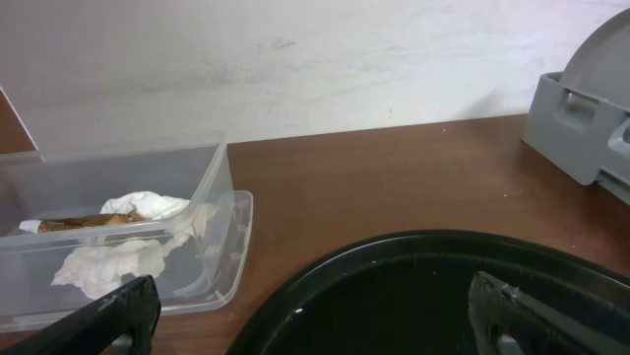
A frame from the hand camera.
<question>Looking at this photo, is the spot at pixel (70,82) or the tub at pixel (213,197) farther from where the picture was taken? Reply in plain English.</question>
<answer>Looks like the spot at pixel (70,82).</answer>
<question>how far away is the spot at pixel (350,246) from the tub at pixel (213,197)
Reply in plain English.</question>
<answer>My estimate is 146 millimeters.</answer>
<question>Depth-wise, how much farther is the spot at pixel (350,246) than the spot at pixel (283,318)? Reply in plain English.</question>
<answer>48 millimeters behind.</answer>
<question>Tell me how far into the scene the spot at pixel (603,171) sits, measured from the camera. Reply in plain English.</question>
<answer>Its depth is about 379 millimeters.</answer>
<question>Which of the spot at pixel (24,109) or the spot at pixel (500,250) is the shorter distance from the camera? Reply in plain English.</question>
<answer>It looks like the spot at pixel (500,250) is nearer.</answer>
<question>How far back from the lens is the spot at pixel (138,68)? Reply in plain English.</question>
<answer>Somewhere near 561 millimeters.</answer>
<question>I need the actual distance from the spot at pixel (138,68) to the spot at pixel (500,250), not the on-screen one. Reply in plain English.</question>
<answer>It's about 614 millimeters.</answer>
